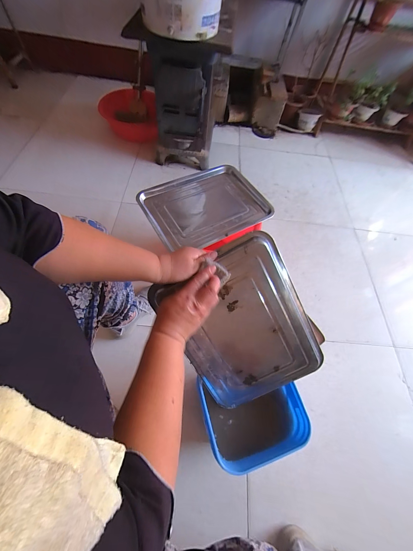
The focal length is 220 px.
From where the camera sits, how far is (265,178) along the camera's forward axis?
1297 mm

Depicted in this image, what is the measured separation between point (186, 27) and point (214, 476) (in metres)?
1.371

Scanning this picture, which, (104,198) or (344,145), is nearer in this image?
(104,198)

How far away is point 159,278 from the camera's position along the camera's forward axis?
391mm

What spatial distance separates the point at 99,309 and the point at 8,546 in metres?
0.380

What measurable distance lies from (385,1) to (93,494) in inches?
76.76

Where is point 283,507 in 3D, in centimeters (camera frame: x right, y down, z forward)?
(21.5, 64.7, 61.5)

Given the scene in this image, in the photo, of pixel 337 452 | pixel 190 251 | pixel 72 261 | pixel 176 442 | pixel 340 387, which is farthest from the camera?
pixel 340 387

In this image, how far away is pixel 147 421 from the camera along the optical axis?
27.2cm

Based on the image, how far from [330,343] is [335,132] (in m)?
1.379

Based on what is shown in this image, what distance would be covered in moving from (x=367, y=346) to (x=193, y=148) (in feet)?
3.936

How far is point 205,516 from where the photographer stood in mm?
587

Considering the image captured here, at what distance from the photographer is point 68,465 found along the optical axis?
0.123 metres

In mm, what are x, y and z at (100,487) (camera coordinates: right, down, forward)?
(-76, 153, 159)

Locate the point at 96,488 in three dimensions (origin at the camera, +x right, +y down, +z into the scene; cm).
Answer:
(-7.8, 15.0, 15.6)

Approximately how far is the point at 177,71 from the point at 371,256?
1.241 m

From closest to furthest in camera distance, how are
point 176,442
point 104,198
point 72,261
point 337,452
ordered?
point 176,442, point 72,261, point 337,452, point 104,198

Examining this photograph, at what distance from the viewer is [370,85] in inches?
48.50

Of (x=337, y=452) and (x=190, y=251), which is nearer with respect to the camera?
(x=190, y=251)

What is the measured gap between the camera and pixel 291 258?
40.88 inches

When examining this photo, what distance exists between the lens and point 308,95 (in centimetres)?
147.1

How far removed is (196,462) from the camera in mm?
638
